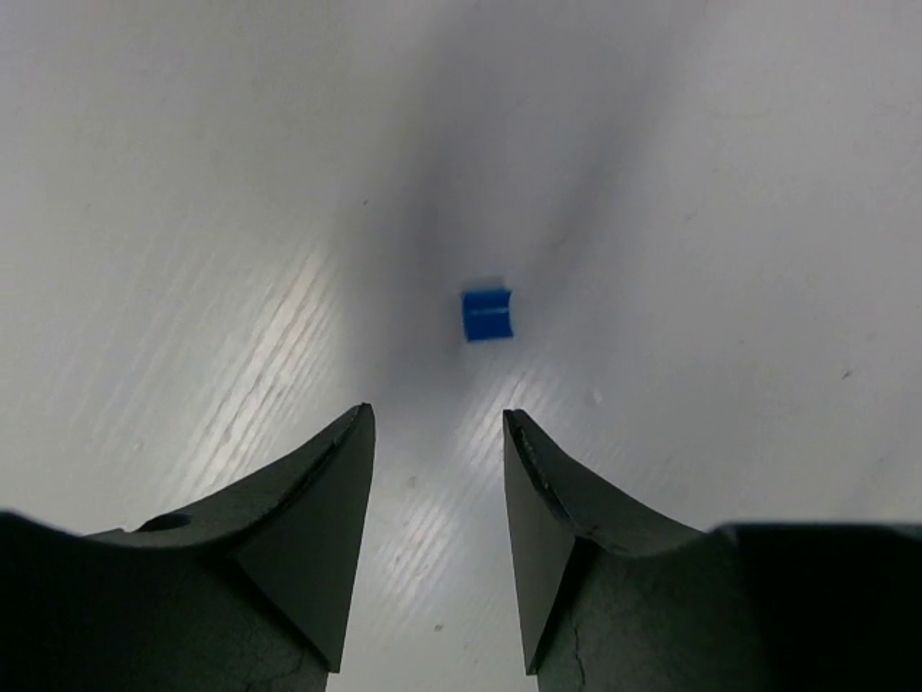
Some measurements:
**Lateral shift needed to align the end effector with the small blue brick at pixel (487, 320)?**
Right: 1.5cm.

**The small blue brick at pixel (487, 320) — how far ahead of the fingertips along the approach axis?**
4.6cm.

